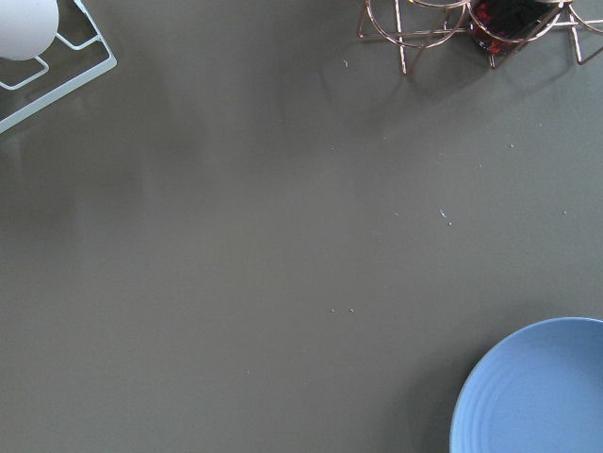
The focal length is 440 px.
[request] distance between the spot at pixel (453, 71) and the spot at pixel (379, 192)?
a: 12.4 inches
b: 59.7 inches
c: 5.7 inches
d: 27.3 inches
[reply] c
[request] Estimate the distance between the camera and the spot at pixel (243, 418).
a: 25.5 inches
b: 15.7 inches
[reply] b
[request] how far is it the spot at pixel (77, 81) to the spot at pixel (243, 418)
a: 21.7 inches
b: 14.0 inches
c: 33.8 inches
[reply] b
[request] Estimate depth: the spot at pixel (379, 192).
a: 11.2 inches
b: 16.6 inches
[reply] b
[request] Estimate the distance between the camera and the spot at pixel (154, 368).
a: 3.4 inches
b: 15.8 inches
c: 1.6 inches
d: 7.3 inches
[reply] b
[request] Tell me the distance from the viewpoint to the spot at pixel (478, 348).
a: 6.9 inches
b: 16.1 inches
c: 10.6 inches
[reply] b
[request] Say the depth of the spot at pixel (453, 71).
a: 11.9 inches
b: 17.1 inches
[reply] b
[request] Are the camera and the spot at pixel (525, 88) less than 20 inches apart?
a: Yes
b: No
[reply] a
